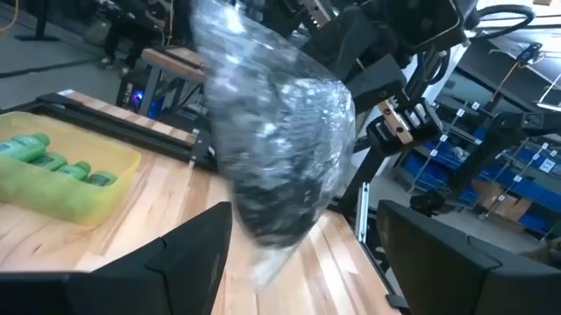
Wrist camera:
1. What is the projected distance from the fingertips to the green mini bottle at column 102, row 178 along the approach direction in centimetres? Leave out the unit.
28.8
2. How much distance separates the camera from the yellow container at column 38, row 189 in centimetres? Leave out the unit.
34.4
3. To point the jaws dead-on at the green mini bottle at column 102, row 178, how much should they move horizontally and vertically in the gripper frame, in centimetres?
28.0 left and 11.4 down
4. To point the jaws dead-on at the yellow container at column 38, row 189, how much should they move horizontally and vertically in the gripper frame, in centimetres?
31.0 left and 9.6 down
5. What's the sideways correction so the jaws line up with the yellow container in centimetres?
31.0 left
